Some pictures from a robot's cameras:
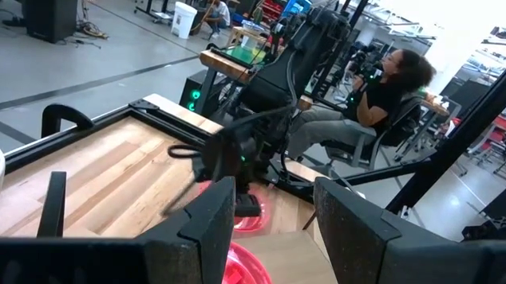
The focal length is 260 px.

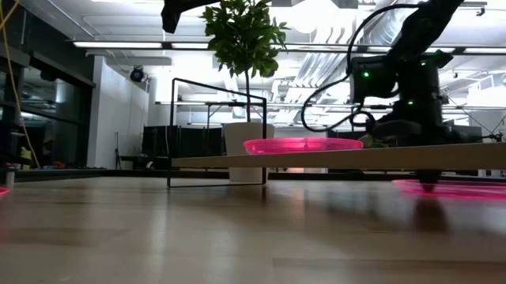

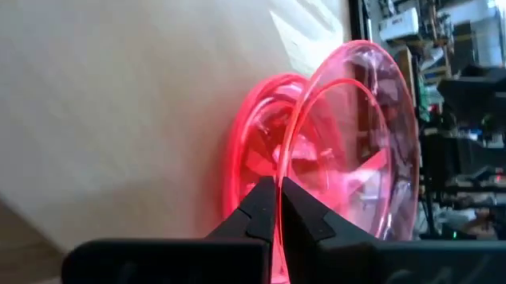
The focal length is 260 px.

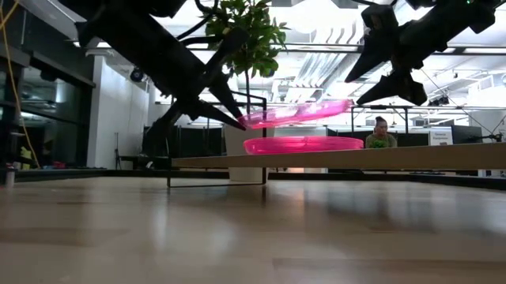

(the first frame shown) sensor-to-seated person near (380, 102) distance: 6 feet
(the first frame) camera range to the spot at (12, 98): 6 feet
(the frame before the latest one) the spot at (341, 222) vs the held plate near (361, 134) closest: The spot at (341, 222)
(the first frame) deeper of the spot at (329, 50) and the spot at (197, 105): The spot at (197, 105)
